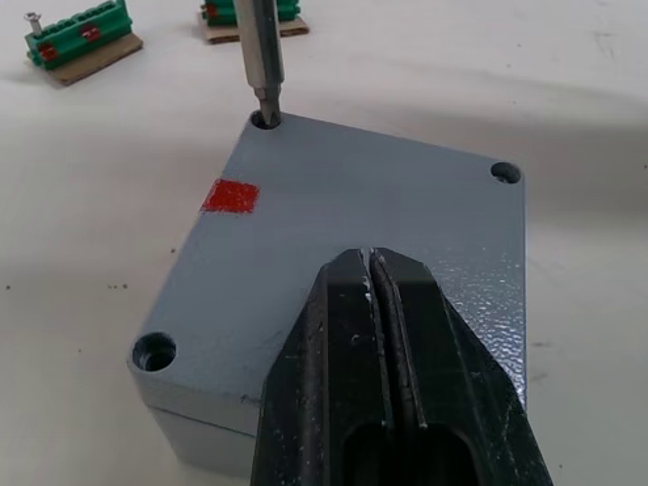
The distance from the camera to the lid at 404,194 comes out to 11.8 centimetres.
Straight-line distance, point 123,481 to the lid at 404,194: 9.8 centimetres.
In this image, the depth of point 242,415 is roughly 9.3 centimetres.
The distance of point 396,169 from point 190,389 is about 6.8 centimetres.
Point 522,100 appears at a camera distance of 24.1 centimetres.
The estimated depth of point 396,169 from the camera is 12.3 centimetres.
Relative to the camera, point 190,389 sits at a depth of 8.9 centimetres.
